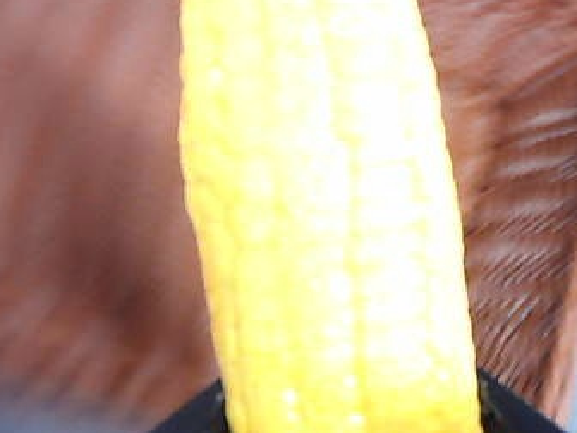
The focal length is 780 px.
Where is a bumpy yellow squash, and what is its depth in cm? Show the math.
Pixel: (328, 256)
Edge pixels: (201, 265), (461, 227)
Size in pixels = sqrt((461 - 201)^2 + (265 - 227)^2) = 263 px
True size: about 3.6 cm
Distance = focal length * true size / size in pixels = 780 * 3.6 / 263 = 10.7 cm
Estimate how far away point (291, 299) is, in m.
0.10
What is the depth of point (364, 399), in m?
0.10
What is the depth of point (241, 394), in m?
0.10
